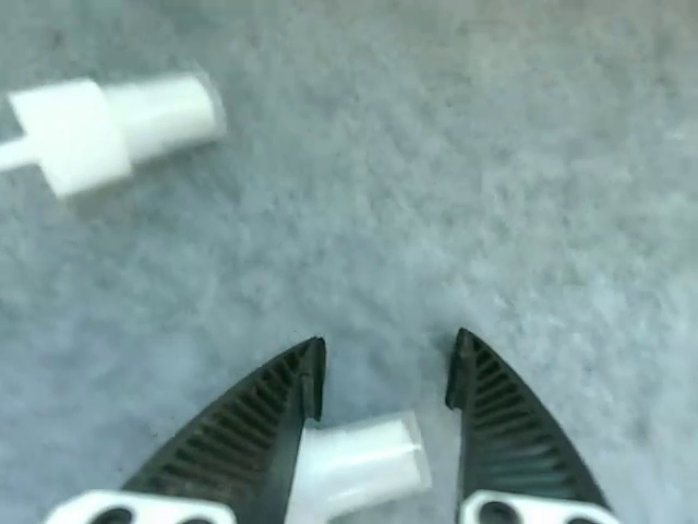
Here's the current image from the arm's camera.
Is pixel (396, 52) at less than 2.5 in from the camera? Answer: nope
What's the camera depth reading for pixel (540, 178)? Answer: I'd estimate 4.8 in.
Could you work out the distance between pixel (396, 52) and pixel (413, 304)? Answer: approx 2.5 in
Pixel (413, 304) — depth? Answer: About 4.8 in from the camera.
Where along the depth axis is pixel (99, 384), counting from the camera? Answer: Around 4.8 in.
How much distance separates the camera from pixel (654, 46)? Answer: The camera is 4.9 in from pixel (654, 46).
